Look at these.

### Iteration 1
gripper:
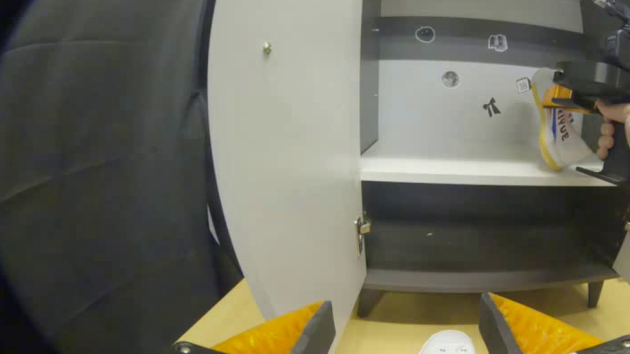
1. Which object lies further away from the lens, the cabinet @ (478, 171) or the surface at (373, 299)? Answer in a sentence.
The surface at (373, 299), it's more distant.
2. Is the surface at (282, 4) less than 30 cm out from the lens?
yes
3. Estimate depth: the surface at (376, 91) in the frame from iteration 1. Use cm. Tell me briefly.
About 57.4 cm.

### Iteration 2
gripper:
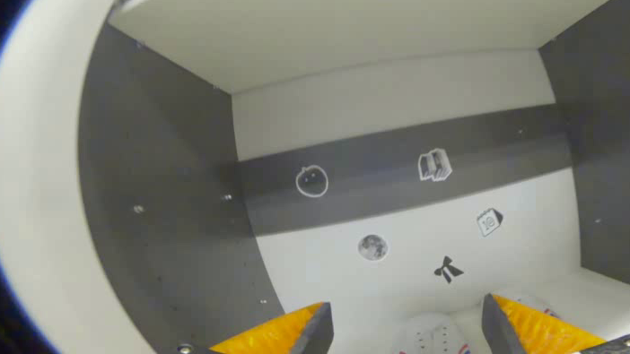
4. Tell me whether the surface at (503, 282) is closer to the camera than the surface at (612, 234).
no
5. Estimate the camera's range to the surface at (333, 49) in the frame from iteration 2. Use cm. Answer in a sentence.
I'd estimate 34.5 cm.

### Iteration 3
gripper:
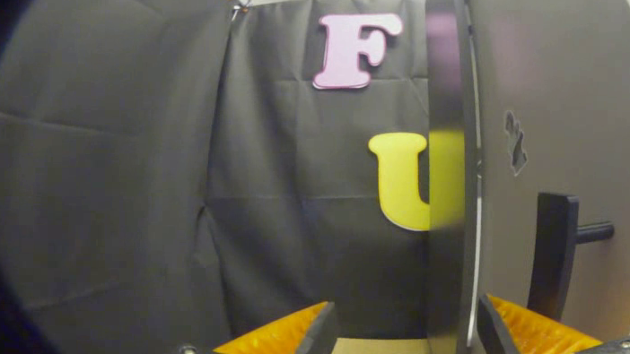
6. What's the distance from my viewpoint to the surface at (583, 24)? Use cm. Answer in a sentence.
The depth is 9.1 cm.
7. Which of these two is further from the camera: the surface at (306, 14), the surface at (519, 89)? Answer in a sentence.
It would be the surface at (306, 14).
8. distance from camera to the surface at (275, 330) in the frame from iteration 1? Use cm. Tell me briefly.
Somewhere near 11.7 cm.
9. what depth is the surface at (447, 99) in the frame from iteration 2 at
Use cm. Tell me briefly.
Roughly 38.8 cm.
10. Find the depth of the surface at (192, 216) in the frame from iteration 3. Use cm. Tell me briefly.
79.3 cm from the camera.
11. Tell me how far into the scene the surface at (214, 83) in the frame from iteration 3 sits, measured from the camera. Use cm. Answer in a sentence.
The surface at (214, 83) in the frame from iteration 3 sits about 90.8 cm away.
